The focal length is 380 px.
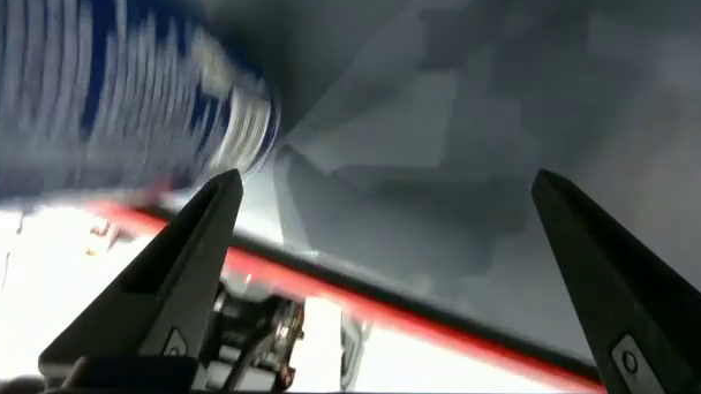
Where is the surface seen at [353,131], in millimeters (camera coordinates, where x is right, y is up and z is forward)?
(1, 28, 165)

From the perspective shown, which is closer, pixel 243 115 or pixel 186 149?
pixel 186 149

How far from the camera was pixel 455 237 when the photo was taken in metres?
0.165

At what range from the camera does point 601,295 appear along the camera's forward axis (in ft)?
0.296

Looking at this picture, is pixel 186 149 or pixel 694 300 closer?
pixel 694 300

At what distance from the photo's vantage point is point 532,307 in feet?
0.541

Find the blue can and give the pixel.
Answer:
(115, 92)

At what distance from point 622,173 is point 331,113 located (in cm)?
12.7

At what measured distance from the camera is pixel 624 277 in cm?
8.3

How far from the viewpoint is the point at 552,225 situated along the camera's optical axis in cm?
11.5

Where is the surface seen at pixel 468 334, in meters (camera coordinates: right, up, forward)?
(0.053, -0.061, 0.170)

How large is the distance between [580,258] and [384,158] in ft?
0.282

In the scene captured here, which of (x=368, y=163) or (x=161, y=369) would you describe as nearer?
(x=161, y=369)

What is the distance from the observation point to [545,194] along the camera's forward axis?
0.120 m

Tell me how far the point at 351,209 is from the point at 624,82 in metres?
0.128

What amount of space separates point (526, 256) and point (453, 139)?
0.059 metres

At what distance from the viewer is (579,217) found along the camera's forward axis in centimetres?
10.2

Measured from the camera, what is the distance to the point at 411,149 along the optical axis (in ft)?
0.539
